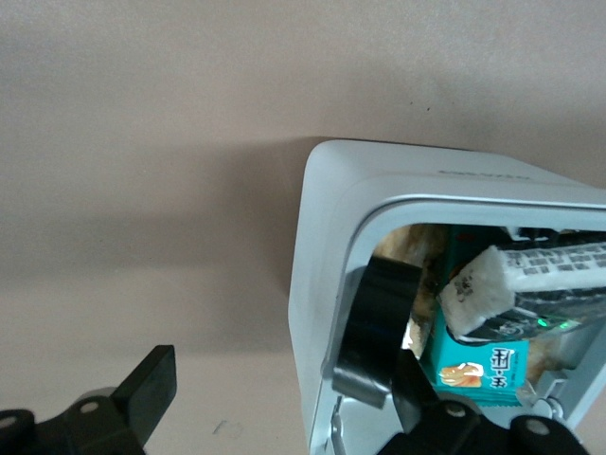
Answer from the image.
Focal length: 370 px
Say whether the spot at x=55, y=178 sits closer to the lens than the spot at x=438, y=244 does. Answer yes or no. no
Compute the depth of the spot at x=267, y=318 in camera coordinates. 28.0 centimeters
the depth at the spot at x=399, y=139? 23.5 centimeters
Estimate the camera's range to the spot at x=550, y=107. 24.3 centimeters
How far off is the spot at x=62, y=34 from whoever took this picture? 18.1 centimeters
